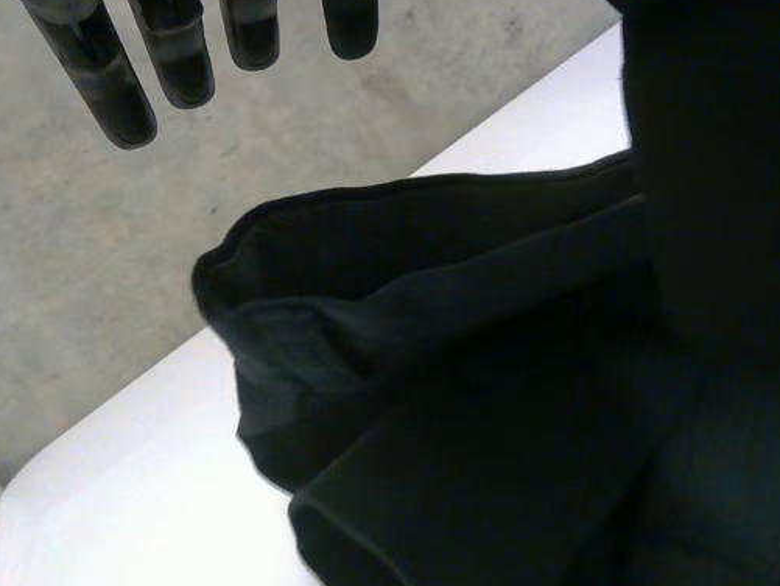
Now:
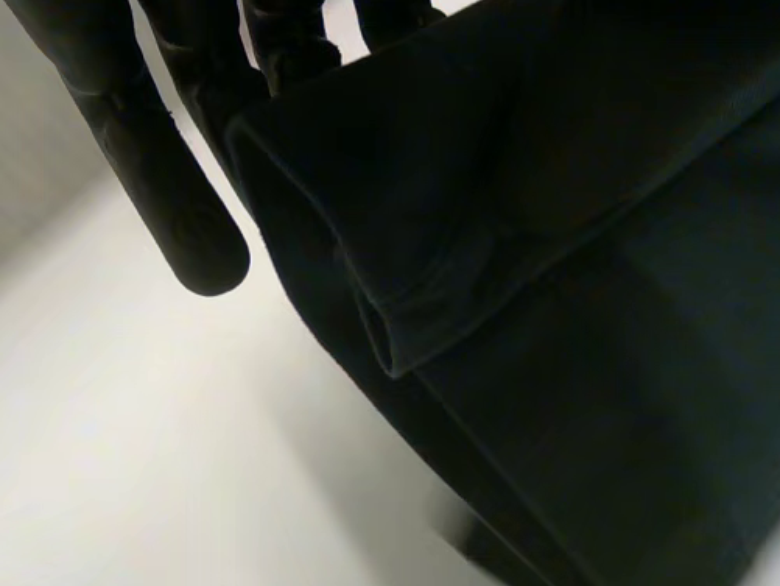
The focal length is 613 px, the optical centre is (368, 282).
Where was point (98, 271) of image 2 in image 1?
[221, 372]
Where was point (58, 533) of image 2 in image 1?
out of view
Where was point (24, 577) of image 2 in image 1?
out of view
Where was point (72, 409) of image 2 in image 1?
[185, 499]
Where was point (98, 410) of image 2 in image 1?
[211, 503]
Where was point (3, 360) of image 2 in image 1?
[124, 448]
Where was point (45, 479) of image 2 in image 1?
[153, 566]
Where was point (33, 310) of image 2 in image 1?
[156, 404]
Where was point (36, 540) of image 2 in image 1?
out of view
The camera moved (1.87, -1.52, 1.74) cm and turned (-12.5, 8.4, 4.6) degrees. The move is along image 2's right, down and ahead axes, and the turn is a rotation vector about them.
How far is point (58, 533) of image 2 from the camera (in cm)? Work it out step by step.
Same point in image 1: out of view, so can't triangulate
Estimated depth ≈ 35.3 cm
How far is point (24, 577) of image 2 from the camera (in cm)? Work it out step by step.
Same point in image 1: out of view, so can't triangulate
Estimated depth ≈ 34.3 cm
